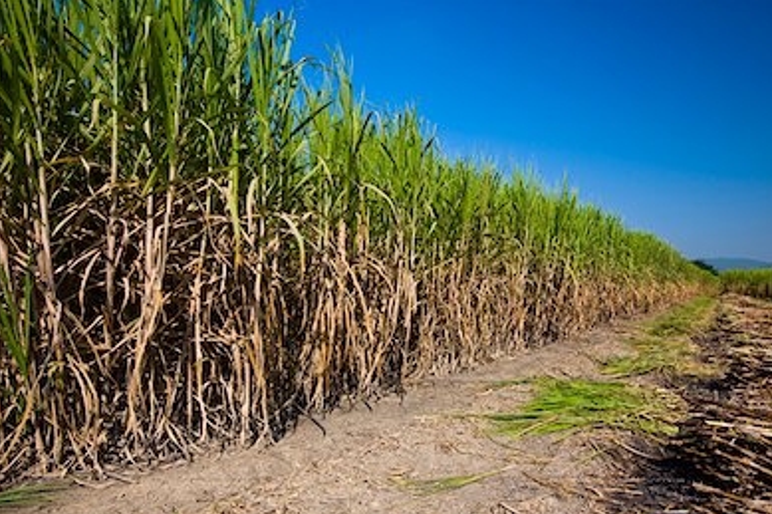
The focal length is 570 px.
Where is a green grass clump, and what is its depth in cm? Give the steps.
Pixel: (586, 409)
Endpoints: (489, 417), (671, 409)
Apparent span = √((671 − 489)² + (417 − 409)²) = 182 px
Actual span ≈ 150.0 cm
Depth = focal length × actual span ÷ apparent span = 570 × 150.0 ÷ 182 = 469.8 cm
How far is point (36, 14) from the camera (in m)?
3.103
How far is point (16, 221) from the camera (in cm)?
316.3
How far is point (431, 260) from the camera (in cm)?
594.0
